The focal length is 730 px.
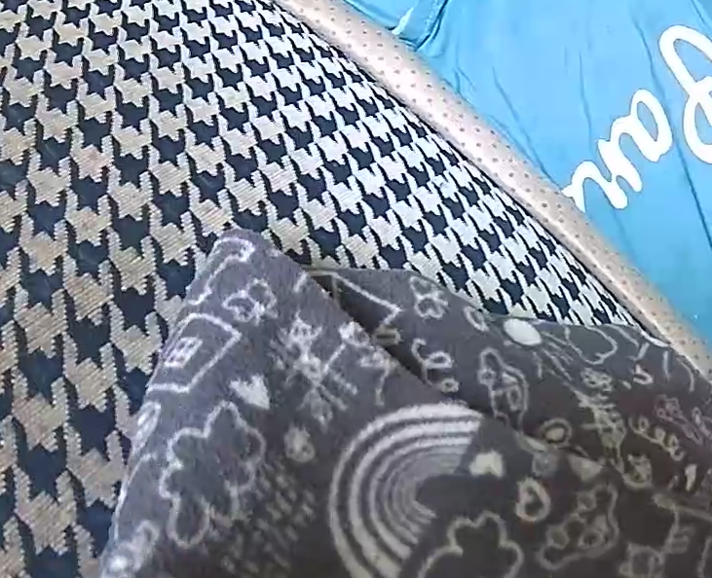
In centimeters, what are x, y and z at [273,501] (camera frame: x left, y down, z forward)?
(2.1, 5.2, 17.4)

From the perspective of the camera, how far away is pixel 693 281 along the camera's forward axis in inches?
16.66

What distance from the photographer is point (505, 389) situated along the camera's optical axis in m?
0.266

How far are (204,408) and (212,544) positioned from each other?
35mm

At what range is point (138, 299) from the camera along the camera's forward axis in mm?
244

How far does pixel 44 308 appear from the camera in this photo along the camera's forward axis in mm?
220

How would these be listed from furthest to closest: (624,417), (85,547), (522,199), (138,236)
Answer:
(522,199) > (624,417) > (138,236) > (85,547)

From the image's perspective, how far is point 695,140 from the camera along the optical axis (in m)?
0.402

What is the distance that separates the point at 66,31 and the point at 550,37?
271 millimetres

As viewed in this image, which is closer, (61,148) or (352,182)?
(61,148)

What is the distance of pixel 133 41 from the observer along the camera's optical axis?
329mm

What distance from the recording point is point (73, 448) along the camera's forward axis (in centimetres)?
19.7

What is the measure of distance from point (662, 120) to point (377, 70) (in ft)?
0.568

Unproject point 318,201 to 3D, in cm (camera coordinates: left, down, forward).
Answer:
(1.7, -3.8, 31.9)

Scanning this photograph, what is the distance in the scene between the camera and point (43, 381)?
0.675ft

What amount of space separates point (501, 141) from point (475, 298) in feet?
0.430

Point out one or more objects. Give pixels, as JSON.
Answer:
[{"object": "grey jacket", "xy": [459, 527]}]

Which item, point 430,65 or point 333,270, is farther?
point 430,65
